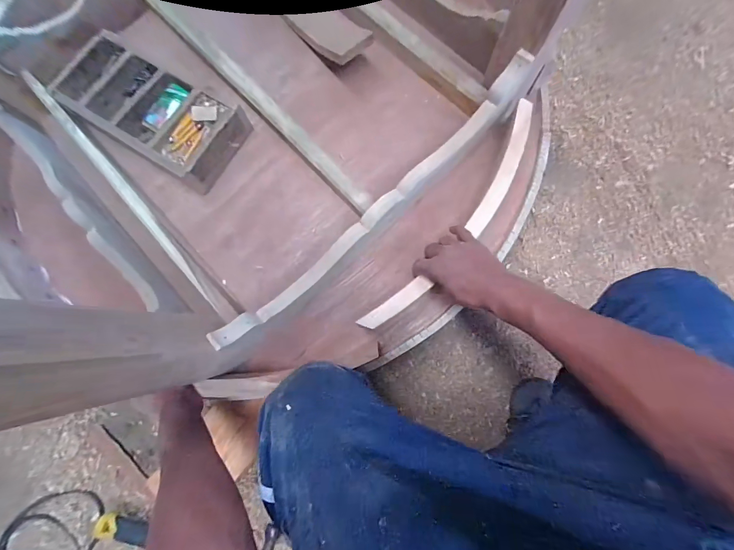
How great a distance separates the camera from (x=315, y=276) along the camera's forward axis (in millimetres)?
552

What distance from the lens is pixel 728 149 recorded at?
682 mm

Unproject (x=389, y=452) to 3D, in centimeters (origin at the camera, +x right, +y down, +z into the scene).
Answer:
(2.6, 19.9, 35.5)

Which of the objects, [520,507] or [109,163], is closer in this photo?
[520,507]

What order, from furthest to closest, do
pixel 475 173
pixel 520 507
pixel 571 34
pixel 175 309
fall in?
1. pixel 571 34
2. pixel 475 173
3. pixel 175 309
4. pixel 520 507

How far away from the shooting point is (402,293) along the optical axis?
1.627ft

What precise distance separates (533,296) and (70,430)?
91.3cm

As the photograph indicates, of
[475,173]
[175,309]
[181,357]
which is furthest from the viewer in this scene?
[475,173]

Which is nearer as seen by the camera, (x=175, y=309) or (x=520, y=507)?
(x=520, y=507)

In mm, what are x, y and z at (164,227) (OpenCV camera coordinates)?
(-386, -91, 605)

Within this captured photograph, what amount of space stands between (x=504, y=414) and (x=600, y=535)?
37.4 cm

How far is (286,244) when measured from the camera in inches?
25.05

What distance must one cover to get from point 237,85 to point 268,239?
316mm

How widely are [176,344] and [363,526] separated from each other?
1.048 feet

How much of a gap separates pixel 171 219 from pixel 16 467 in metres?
0.62

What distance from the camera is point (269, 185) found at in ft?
2.18

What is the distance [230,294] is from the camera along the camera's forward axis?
607 millimetres

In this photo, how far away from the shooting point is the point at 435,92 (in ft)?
2.19

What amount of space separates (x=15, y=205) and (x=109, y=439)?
1.751 feet

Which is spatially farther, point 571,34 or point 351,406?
point 571,34

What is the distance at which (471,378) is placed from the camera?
64.9cm

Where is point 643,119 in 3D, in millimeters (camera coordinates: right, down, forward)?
(609, -342, 698)

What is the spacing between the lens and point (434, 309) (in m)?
0.59
